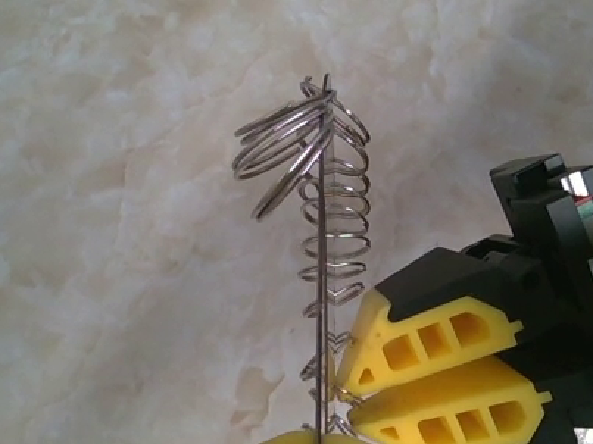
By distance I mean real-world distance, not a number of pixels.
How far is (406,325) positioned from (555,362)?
0.152 ft

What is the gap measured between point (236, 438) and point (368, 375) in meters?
0.214

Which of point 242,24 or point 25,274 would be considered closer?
point 25,274

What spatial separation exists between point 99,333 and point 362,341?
0.884ft

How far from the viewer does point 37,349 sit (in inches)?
15.63

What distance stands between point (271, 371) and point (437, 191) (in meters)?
0.177

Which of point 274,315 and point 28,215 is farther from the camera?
point 28,215

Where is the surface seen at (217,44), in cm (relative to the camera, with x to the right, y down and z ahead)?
(-6.4, -14.3, 47.9)

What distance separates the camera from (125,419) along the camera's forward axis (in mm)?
378

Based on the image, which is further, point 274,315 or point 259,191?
point 259,191

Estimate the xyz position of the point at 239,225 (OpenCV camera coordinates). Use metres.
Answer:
(-0.041, 0.003, 0.424)

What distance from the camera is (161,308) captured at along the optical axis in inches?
15.90

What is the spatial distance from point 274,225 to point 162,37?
0.190 m

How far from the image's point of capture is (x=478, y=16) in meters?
0.481

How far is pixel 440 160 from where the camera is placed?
0.436 m

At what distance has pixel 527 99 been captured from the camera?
1.482 feet

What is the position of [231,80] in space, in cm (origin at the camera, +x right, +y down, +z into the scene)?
(-5.1, -11.2, 46.7)

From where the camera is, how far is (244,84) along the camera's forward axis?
18.32 inches

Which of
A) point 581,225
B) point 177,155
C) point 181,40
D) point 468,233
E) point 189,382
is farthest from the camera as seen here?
point 181,40

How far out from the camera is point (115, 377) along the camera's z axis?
388 mm

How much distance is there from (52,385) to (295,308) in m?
0.172

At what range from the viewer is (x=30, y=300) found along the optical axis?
40.9 centimetres

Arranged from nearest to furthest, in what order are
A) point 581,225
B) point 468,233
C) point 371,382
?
point 581,225 → point 371,382 → point 468,233
